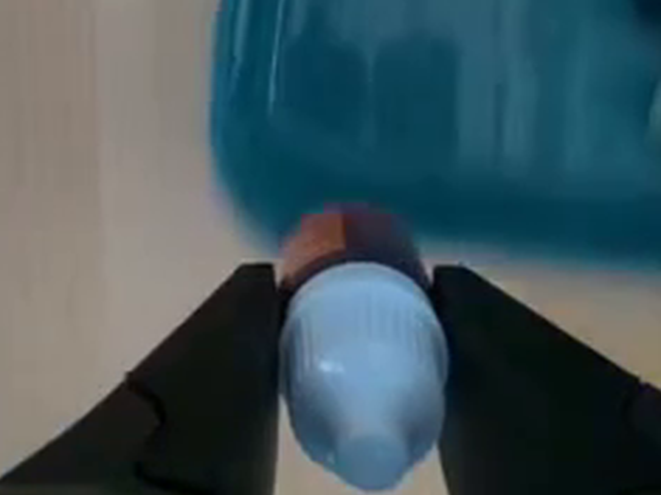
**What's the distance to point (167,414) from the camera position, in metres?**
0.070 metres

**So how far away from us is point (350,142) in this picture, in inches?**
8.6 inches

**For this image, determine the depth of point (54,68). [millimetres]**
208 millimetres

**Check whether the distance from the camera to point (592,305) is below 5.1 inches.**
no

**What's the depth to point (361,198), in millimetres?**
220 millimetres

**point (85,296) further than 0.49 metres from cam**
no

